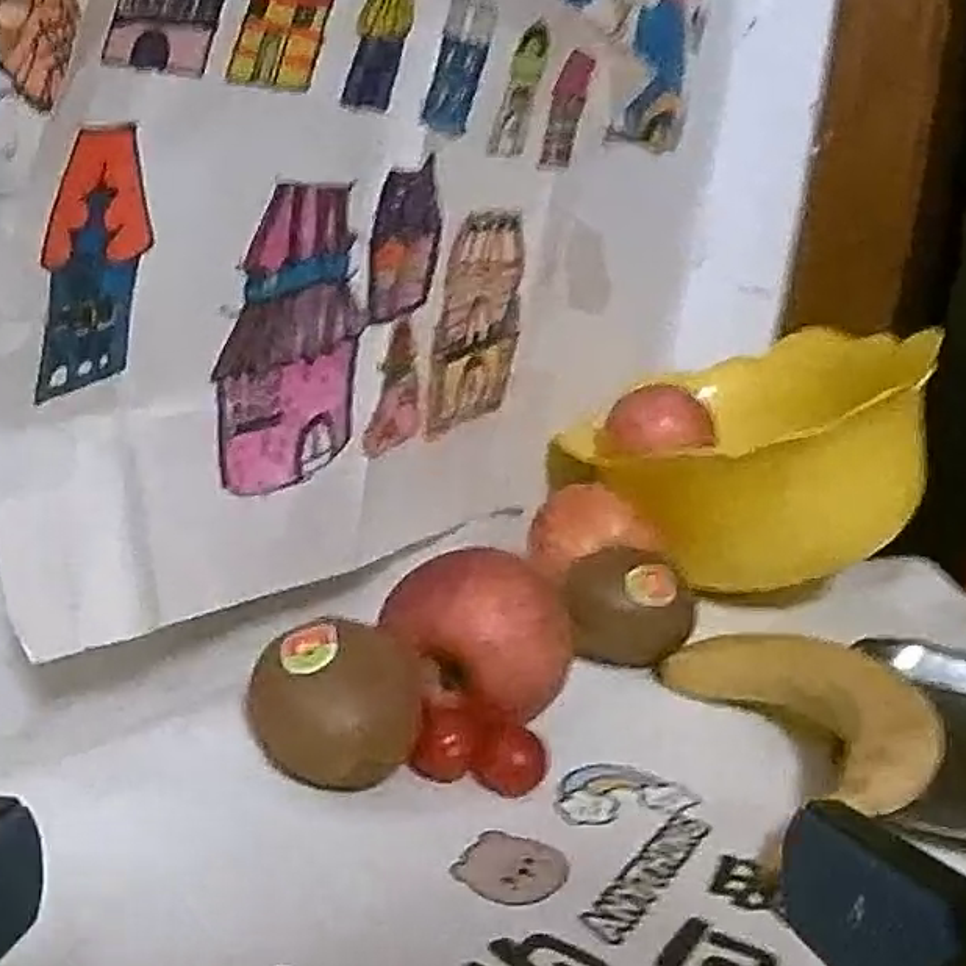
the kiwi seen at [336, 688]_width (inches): 2.3
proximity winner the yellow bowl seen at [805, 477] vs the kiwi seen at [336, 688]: kiwi
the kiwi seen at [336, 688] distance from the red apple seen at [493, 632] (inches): 2.6
